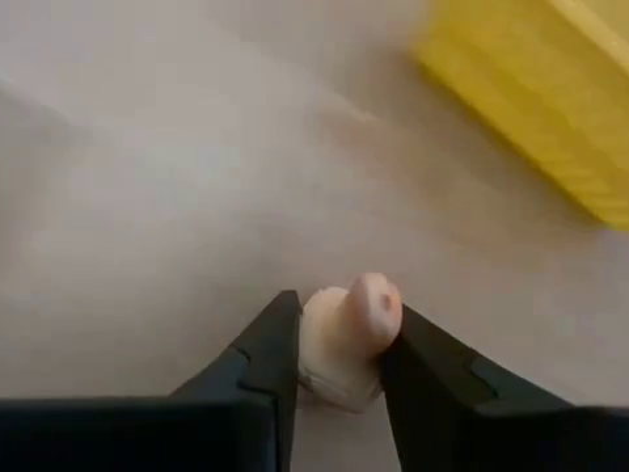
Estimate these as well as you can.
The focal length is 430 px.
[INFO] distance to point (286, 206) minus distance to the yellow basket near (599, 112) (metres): 0.028
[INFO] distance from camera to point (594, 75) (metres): 0.086
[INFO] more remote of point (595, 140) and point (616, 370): point (616, 370)
